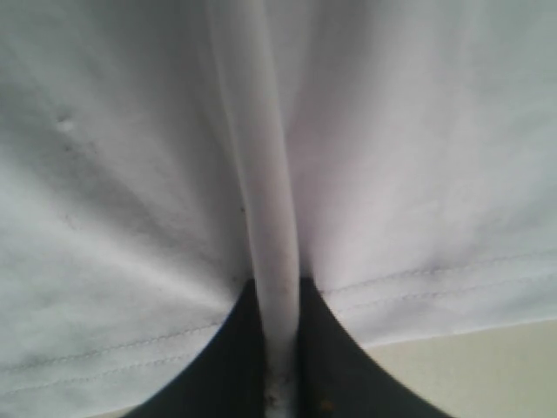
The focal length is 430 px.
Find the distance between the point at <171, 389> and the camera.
~2.7 inches

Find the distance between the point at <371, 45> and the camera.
~3.7 inches

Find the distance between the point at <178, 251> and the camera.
~4.4 inches

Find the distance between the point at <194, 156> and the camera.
~4.0 inches

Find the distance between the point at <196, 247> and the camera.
~4.4 inches

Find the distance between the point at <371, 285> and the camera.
~5.0 inches

